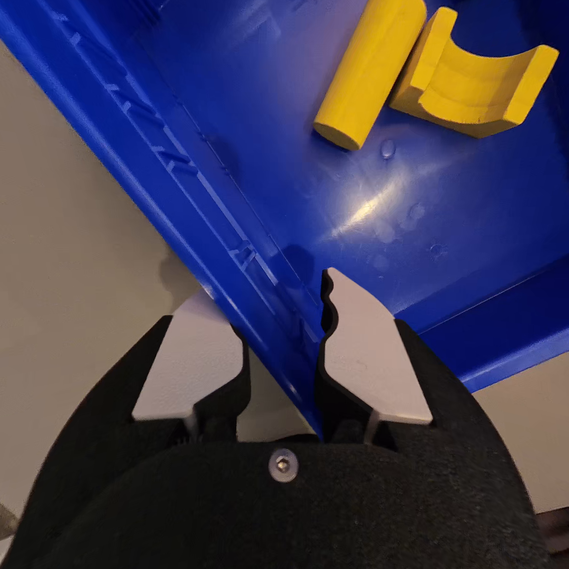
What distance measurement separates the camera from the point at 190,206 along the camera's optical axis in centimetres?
9.7

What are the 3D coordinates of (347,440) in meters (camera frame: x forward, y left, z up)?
(0.056, -0.014, -0.035)

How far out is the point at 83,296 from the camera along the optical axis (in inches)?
7.79

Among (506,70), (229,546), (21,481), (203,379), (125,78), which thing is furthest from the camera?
(21,481)

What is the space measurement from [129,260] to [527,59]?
0.834 ft

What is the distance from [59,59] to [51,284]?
0.591ft

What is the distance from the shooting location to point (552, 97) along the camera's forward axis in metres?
0.145

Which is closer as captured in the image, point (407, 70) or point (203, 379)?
point (203, 379)

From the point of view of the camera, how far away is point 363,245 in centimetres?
17.5

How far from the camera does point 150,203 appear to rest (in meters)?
0.079

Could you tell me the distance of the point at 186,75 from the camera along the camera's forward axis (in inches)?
5.80

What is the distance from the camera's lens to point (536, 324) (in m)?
0.152

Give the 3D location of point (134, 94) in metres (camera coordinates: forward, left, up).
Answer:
(0.103, 0.060, 0.076)

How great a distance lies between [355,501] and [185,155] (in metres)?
0.132

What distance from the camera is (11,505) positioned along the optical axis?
0.910 ft

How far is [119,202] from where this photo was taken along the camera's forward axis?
0.575ft

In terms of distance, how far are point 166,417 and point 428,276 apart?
0.595 ft

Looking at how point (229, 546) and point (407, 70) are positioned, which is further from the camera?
point (407, 70)

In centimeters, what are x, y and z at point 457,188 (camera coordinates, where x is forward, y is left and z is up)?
(16.2, -11.0, 6.1)

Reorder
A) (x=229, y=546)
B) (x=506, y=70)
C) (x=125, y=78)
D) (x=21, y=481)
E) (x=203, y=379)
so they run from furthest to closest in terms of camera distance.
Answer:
(x=21, y=481), (x=506, y=70), (x=125, y=78), (x=203, y=379), (x=229, y=546)

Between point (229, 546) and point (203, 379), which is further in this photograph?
point (203, 379)

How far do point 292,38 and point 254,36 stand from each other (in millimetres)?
21

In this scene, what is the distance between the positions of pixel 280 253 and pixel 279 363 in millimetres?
90
